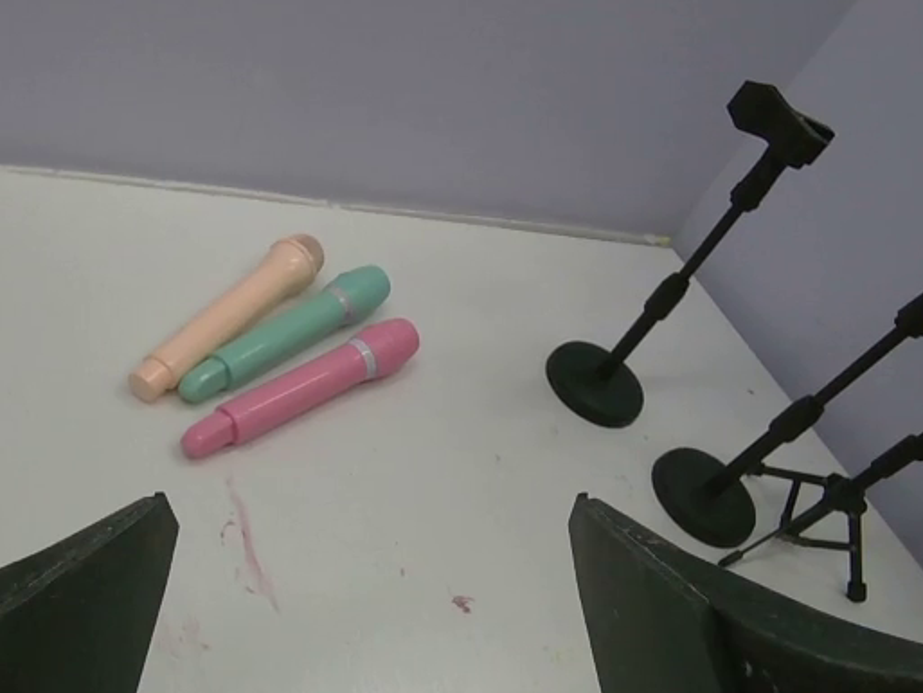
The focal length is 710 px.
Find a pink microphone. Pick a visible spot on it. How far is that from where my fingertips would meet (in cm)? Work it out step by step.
Where the fingertips would meet: pixel (370, 515), depth ≈ 14.9 cm
Pink microphone: pixel (382, 346), depth ≈ 60.2 cm
Forward = object depth - fingertip depth = 60.2 - 14.9 = 45.3 cm
Right of the fingertips ≈ -0.9 cm
Down from the fingertips ≈ -8.7 cm
Distance = √(forward² + right² + down²) = √(45.3² + (-0.9)² + (-8.7)²) = 46.1 cm
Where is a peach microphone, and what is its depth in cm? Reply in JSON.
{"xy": [294, 260], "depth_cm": 62.7}
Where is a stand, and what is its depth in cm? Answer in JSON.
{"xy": [594, 382], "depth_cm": 72.1}
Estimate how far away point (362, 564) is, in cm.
50.8
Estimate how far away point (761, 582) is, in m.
0.647
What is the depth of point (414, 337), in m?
0.628
